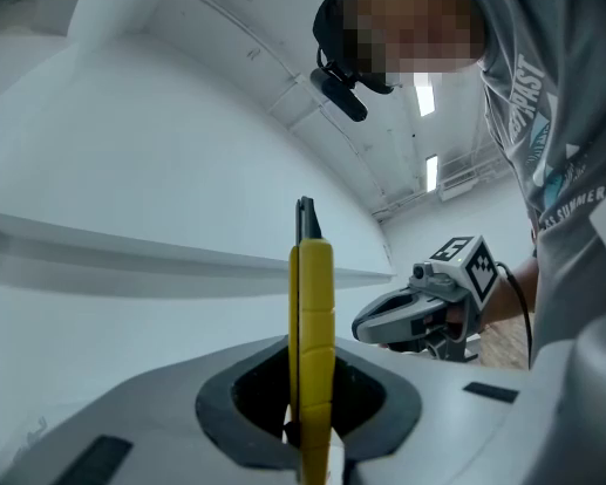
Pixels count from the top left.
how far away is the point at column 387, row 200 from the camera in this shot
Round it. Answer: Approximately 3.5 meters.
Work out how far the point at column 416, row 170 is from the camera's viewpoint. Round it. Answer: It's roughly 2.9 meters from the lens.
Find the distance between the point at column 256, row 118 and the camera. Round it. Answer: That's 1.2 meters.
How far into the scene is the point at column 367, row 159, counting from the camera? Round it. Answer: Maybe 2.5 meters.
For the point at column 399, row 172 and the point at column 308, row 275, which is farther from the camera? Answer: The point at column 399, row 172 is deeper.
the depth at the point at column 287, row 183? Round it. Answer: It's 1.2 meters away.
